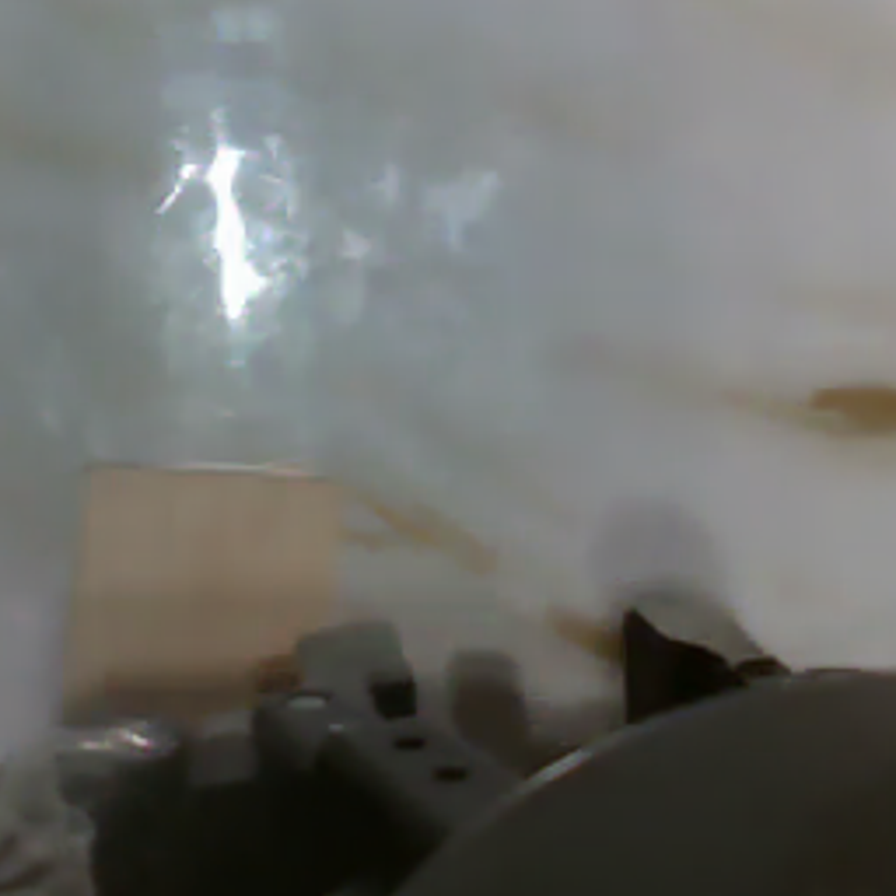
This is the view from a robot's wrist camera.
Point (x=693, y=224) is 0 inches above the work surface.
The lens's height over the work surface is 14 inches.
